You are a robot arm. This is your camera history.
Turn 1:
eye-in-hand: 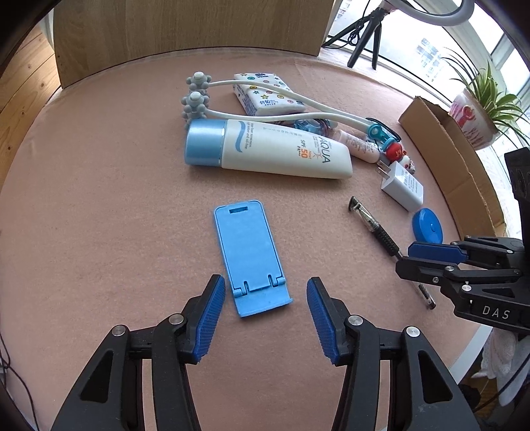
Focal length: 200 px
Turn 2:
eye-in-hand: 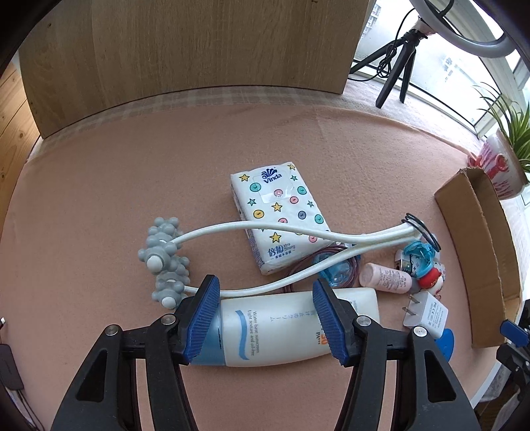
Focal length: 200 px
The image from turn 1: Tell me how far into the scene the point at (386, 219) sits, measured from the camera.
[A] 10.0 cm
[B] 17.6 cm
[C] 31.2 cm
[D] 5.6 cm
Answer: B
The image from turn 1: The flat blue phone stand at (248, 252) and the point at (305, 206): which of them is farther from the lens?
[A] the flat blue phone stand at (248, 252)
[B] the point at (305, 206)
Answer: B
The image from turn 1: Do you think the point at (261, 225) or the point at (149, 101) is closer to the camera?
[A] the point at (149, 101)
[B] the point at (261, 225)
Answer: B
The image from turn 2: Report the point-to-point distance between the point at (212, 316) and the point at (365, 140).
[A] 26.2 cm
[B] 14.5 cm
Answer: A
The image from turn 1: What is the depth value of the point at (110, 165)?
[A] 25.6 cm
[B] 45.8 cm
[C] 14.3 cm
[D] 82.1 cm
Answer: C
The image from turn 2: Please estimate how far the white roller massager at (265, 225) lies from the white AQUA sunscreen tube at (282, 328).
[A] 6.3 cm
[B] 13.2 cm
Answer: A
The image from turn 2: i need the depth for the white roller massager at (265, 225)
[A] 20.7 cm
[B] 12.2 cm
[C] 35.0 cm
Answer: B
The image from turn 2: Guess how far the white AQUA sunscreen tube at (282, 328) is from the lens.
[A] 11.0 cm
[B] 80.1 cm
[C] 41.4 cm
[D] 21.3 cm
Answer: A
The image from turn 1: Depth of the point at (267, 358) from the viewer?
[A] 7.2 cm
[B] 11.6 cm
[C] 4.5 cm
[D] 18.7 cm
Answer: B
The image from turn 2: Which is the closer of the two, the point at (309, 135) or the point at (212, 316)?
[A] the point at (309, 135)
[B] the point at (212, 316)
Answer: B
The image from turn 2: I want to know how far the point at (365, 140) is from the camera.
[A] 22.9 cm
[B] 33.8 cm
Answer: A
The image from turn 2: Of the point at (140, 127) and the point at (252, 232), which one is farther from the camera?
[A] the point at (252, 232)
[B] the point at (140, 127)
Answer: B
